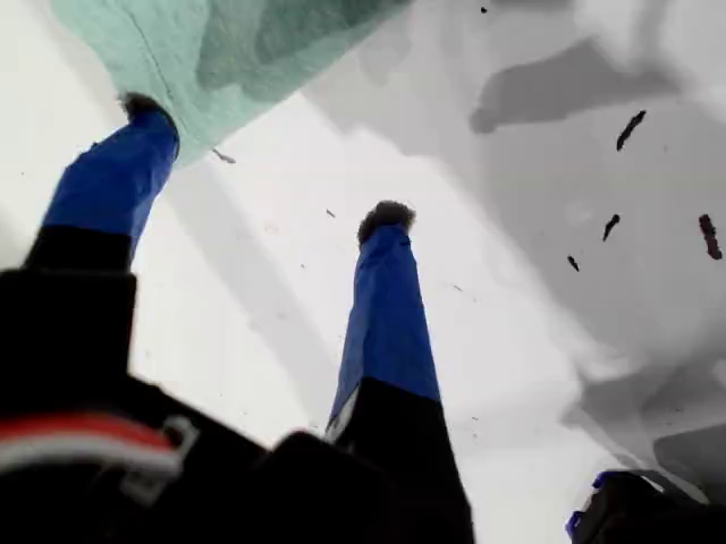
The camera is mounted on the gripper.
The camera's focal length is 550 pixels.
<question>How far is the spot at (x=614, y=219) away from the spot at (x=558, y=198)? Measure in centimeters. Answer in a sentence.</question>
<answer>The actual distance between the spot at (x=614, y=219) and the spot at (x=558, y=198) is close to 1.6 cm.</answer>
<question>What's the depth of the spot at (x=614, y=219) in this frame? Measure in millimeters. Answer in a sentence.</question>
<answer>From the lens, the spot at (x=614, y=219) is about 157 mm away.</answer>
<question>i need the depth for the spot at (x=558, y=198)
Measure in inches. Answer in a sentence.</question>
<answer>In this image, the depth of the spot at (x=558, y=198) is roughly 6.2 in.</answer>
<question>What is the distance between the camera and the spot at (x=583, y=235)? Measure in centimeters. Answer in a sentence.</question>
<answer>The spot at (x=583, y=235) has a depth from the camera of 16.3 cm.</answer>
